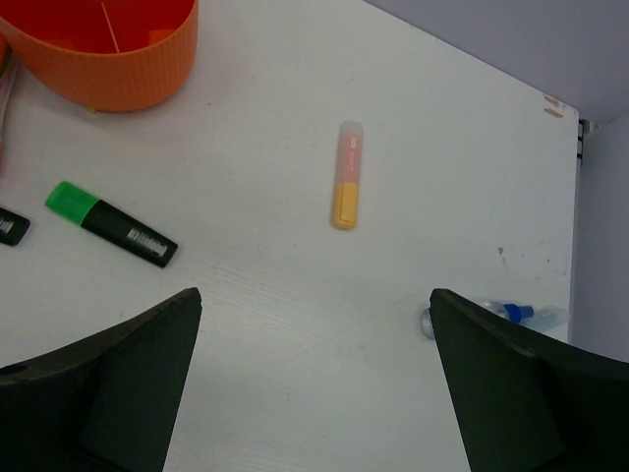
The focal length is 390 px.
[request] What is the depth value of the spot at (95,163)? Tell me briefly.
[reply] About 33.2 cm from the camera.
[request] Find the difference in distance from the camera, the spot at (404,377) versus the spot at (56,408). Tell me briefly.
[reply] The spot at (404,377) sits 30.3 cm further back.
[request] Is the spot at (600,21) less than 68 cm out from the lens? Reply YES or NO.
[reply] YES
